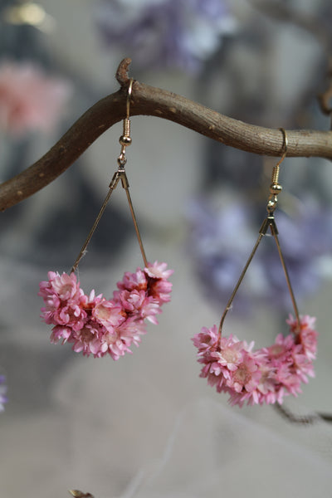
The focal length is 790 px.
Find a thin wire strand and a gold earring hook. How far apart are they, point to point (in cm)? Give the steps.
Thin wire strand: pixel (240, 281), depth ≈ 18.2 cm
Gold earring hook: pixel (125, 129), depth ≈ 17.6 cm
Gap in the image plane ≈ 4.3 cm
Depth gap = 18.2 - 17.6 = 0.6 cm
Total distance = √(gap in the image plane² + depth gap²) = √(4.3² + 0.6²) = 4.3 cm
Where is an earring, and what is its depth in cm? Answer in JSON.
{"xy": [98, 310], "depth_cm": 17.2}
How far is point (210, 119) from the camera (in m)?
0.173
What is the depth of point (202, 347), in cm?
18.1
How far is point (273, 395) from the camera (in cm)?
18.7
